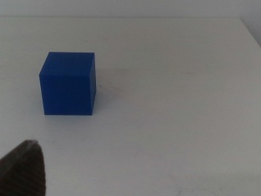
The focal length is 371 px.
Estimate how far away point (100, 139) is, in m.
0.373
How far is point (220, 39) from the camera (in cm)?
59.6
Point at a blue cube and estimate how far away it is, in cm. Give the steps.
Location: (67, 84)
Edge pixels: (67, 52), (67, 115)
Size in the image = 115 - 52 = 63 px
Physical size ~ 6.9 cm
Depth = focal length * physical size / size in the image = 371 * 6.9 / 63 = 40.6 cm
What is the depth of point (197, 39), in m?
0.593
